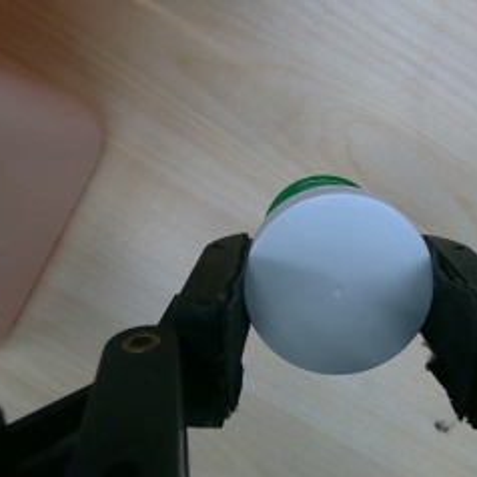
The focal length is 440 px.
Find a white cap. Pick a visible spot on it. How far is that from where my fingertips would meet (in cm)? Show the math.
Where the fingertips would meet: pixel (330, 265), depth ≈ 11.2 cm
White cap: pixel (339, 265), depth ≈ 8.8 cm
Forward = object depth - fingertip depth = 8.8 - 11.2 = -2.4 cm
Right of the fingertips ≈ 0.0 cm
Down from the fingertips ≈ -0.1 cm
Distance = sqrt(forward^2 + right^2 + down^2) = sqrt((-2.4)^2 + 0.0^2 + (-0.1)^2) = 2.4 cm
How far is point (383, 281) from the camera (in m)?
0.089
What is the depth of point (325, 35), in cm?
21.0
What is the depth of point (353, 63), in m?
0.213
